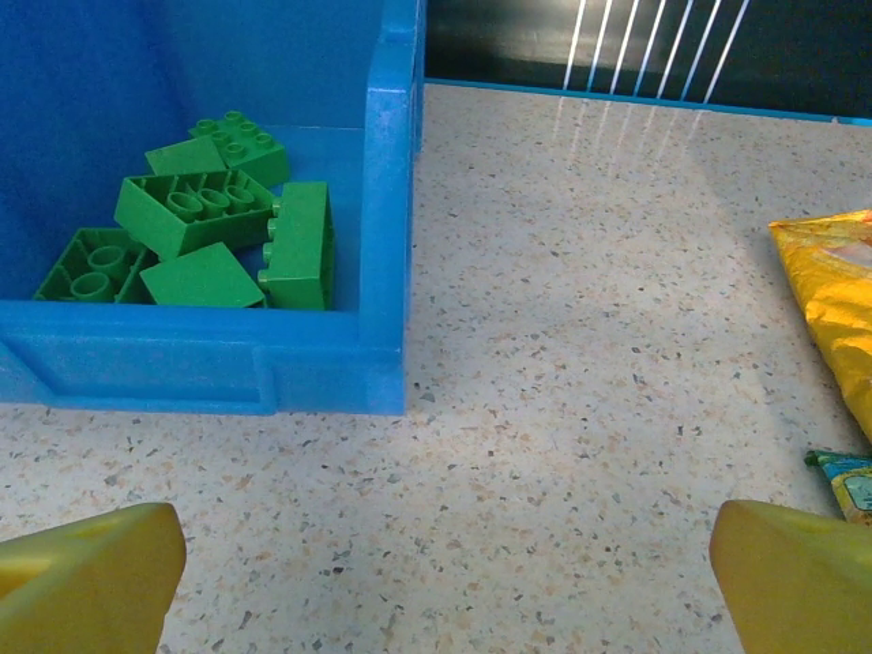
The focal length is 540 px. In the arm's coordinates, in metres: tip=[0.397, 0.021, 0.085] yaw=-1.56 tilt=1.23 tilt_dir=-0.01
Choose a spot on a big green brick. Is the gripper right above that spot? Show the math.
Big green brick: pixel (177, 214)
Where the gripper would land: (429, 646)
Offset right in the image ≈ -0.101 m
Offset up in the image ≈ 0.133 m
Image right, in the arm's axes = (cos(yaw), sin(yaw)) = (cos(-1.56), sin(-1.56)) = (0.011, -1.000)
Image up, in the arm's axes = (-sin(yaw), cos(yaw)) = (1.000, 0.011)
Move = offset right × image right + offset up × image up = -0.101 × (0.011, -1.000) + 0.133 × (1.000, 0.011) = (0.132, 0.102) m
New position = tip + move = (0.397, 0.021) + (0.132, 0.102) = (0.529, 0.123) m
Distance to move = √(0.132² + 0.102²) = 0.167 m
Lined up (within 0.02 m)? 0.167 ≥ 0.02, so no
